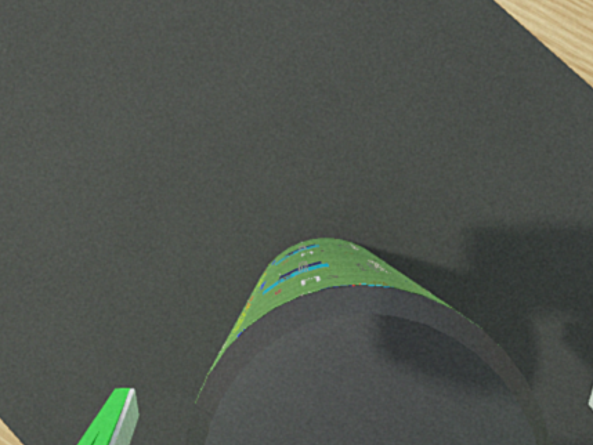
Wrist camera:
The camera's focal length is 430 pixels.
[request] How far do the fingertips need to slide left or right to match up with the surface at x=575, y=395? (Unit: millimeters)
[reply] 111 millimeters to the right
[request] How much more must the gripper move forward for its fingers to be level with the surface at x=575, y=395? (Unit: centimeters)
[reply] 6.6 centimeters
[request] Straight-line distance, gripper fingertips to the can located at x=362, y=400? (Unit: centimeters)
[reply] 2.7 centimeters
